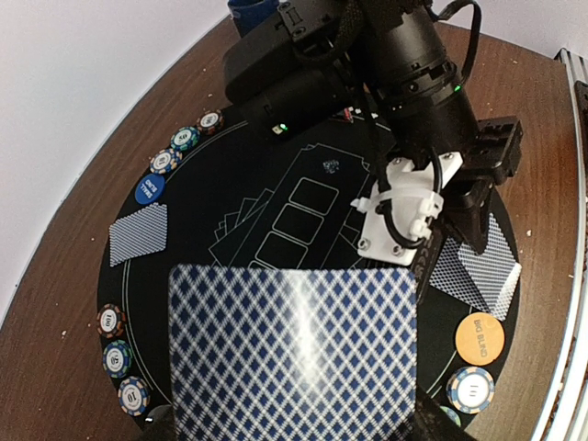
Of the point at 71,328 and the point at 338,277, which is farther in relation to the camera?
the point at 71,328

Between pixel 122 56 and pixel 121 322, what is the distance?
460 mm

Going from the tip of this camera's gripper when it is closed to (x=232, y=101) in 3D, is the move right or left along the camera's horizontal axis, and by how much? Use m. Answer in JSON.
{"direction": "left", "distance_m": 0.041}

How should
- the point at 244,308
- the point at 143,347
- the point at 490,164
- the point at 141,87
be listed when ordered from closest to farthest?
the point at 244,308, the point at 490,164, the point at 143,347, the point at 141,87

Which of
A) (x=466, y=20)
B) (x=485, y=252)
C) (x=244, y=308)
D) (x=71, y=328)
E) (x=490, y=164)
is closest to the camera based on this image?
(x=244, y=308)

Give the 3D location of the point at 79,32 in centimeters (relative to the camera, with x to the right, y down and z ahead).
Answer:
(-36.3, -32.2, 34.3)

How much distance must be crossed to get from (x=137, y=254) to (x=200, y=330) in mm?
322

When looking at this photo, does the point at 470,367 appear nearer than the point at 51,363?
Yes

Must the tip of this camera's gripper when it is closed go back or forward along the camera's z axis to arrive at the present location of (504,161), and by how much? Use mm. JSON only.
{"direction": "forward", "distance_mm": 50}

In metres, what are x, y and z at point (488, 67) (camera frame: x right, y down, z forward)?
(0.291, -0.253, 0.378)

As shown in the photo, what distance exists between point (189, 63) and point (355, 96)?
1.570 ft

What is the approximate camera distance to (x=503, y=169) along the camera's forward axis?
0.467ft

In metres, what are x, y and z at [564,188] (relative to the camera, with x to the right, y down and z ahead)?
(0.315, -0.049, 0.277)

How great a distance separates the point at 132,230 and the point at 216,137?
0.540ft

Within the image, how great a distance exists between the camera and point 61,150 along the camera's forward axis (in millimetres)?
406

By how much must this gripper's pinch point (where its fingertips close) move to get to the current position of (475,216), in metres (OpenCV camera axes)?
(0.111, -0.062, 0.085)

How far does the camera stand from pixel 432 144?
6.50 inches

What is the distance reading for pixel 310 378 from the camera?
66mm

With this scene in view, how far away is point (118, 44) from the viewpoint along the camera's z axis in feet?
1.38

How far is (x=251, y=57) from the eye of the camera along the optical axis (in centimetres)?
14.9

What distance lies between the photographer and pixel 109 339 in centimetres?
29.3

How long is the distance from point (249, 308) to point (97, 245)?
0.40 meters

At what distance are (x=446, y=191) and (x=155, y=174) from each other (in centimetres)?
35.4

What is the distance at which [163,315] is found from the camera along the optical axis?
29.9cm

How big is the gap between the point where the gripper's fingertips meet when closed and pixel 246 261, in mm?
224

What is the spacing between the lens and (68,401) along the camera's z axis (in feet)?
0.89

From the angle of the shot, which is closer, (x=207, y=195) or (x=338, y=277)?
(x=338, y=277)
